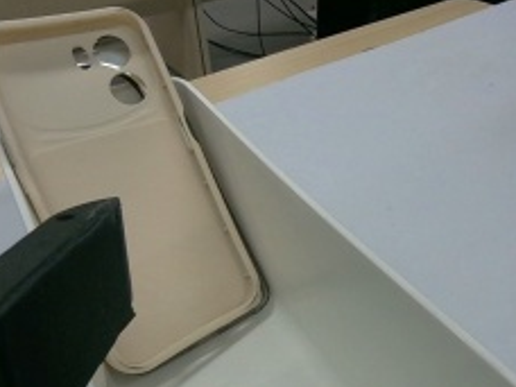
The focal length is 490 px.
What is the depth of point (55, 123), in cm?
23.8
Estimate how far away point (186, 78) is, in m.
1.942
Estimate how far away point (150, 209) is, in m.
0.247
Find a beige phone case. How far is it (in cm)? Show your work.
Pixel: (75, 78)
Edges: (44, 17), (192, 345)
Apparent span = √((192 − 44)² + (345 − 17)²) = 360 px
Real span ≈ 17.3 cm
Distance = focal length × real span ÷ apparent span = 490 × 17.3 ÷ 360 = 23.5 cm
